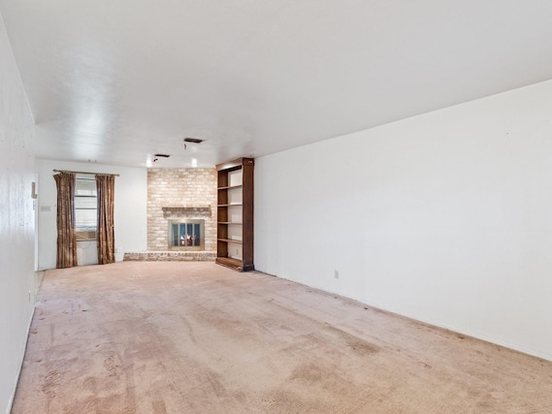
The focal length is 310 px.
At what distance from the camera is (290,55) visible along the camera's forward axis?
7.34ft

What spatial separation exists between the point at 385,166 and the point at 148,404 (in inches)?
140

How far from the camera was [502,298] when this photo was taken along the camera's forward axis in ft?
9.67

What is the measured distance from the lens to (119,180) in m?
7.79

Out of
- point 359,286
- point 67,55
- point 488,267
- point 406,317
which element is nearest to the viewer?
point 67,55

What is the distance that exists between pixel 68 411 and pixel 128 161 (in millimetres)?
5926

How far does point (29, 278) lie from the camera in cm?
340

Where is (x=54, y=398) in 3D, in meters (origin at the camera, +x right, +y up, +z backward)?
(-1.53, -1.32, -2.15)

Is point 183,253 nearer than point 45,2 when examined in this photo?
No

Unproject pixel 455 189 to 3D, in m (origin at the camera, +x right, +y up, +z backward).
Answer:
(1.94, 0.19, -3.31)

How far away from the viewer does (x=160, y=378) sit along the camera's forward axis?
2.39m

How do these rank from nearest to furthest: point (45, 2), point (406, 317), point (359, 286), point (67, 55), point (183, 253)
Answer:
point (45, 2) → point (67, 55) → point (406, 317) → point (359, 286) → point (183, 253)

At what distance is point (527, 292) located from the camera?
2799 millimetres

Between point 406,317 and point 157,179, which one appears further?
point 157,179

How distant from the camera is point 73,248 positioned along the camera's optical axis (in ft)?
23.0

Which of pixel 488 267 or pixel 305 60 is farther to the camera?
pixel 488 267

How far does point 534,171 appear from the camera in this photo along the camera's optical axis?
109 inches

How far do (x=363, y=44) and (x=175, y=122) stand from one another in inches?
102

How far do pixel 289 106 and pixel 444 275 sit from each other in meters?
2.53

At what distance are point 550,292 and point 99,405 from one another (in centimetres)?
368

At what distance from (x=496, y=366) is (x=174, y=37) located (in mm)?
3535

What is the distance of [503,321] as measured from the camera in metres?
2.93

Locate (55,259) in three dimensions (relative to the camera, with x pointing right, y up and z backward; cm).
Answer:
(-490, -116, -690)
